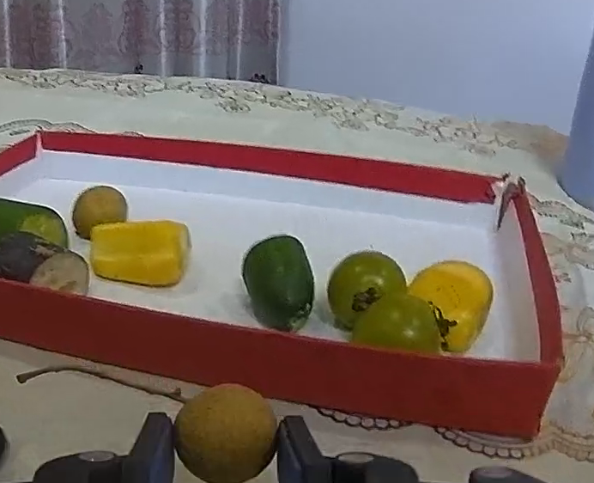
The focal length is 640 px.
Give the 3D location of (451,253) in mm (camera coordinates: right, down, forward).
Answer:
(87, 6, 352)

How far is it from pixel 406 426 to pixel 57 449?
0.410ft

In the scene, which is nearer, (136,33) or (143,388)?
(143,388)

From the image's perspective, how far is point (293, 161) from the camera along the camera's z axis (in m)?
0.39

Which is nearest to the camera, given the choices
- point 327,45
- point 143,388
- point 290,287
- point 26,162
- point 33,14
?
point 143,388

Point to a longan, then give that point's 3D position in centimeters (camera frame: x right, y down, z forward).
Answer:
(226,433), at (-1.5, 4.1, 13.2)

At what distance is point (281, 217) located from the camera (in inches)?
14.98

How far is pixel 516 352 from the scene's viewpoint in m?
0.27

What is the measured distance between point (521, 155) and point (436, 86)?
75.3 centimetres

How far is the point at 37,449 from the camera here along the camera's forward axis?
7.75 inches

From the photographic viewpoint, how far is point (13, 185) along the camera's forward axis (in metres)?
0.39

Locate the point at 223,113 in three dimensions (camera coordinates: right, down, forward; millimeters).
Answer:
(-69, -124, 604)

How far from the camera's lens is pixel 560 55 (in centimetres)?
110.6

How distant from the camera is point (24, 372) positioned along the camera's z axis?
234mm

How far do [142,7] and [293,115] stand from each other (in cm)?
78.6

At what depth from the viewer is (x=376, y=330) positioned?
0.24 meters

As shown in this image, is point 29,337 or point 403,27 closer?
point 29,337

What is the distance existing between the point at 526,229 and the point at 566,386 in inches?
3.91
